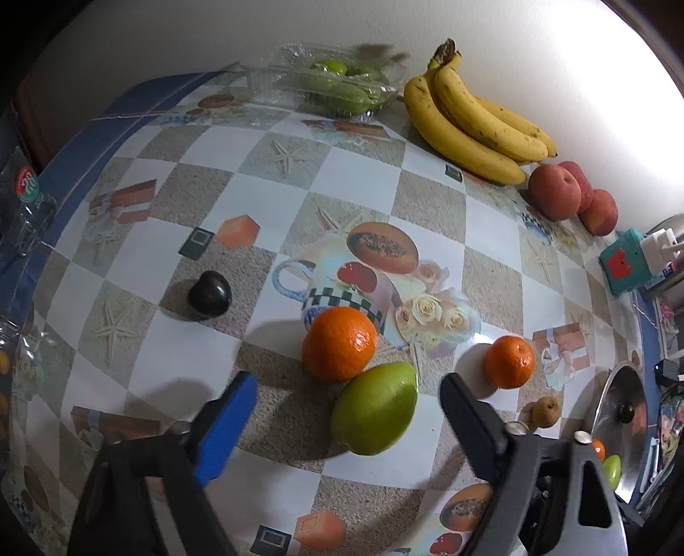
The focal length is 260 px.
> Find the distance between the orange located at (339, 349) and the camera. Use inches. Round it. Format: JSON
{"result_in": 5}
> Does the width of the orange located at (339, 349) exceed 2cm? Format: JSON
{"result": true}
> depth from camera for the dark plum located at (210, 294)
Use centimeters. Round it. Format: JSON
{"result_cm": 13}
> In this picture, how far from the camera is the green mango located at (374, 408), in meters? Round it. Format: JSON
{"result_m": 0.11}
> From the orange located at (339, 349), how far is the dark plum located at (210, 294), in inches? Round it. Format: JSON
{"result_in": 3}
